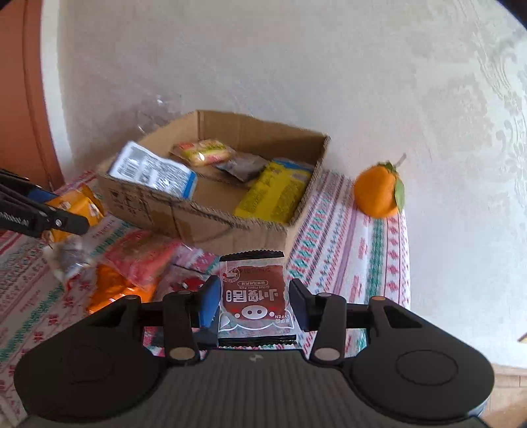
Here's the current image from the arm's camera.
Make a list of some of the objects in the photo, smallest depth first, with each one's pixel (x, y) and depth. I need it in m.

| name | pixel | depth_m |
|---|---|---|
| yellow snack packet | [82, 201] | 0.201 |
| clear plastic snack packet | [67, 258] | 0.220 |
| red snack packet | [141, 256] | 0.221 |
| cardboard box | [206, 222] | 0.232 |
| yellow snack packet | [275, 196] | 0.315 |
| orange fruit | [378, 190] | 0.326 |
| yellow snack packet | [202, 153] | 0.373 |

